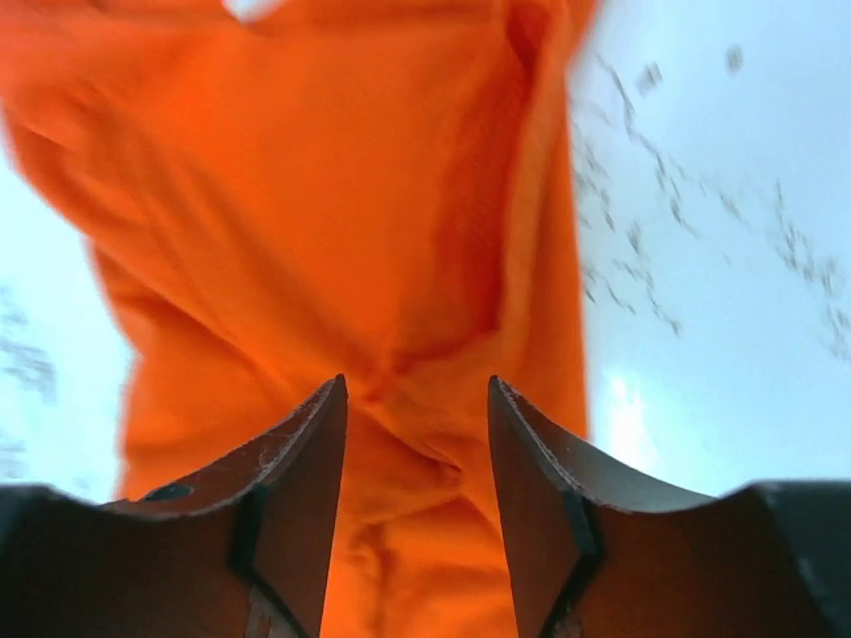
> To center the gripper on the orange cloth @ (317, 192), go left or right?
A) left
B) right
A) left
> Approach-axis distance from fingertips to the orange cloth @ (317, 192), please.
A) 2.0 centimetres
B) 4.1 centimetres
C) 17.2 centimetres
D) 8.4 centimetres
D) 8.4 centimetres
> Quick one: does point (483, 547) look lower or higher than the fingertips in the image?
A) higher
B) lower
B) lower
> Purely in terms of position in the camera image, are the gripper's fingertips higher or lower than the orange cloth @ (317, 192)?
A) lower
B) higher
A) lower
